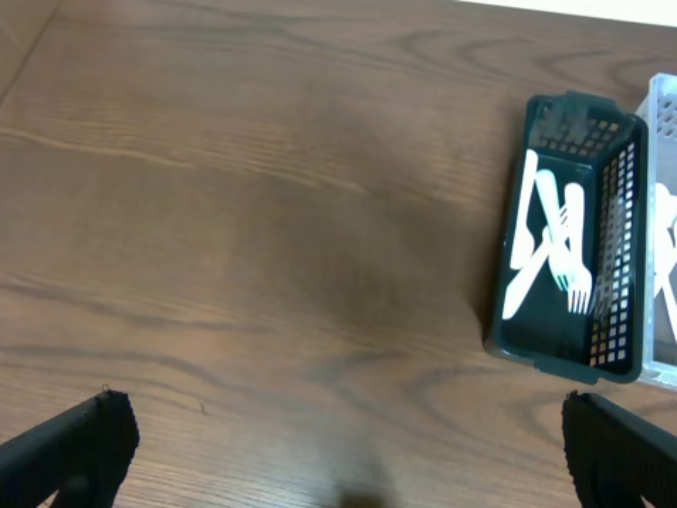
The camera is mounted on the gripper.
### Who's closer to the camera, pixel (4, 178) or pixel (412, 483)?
pixel (412, 483)

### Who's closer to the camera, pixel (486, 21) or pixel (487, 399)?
pixel (487, 399)

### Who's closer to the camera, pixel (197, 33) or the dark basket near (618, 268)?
the dark basket near (618, 268)

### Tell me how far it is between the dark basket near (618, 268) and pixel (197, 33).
about 61.7 centimeters

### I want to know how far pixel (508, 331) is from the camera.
about 48.6 centimeters

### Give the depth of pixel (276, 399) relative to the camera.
about 46.8 centimeters

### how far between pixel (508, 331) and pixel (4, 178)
about 62.7 centimeters

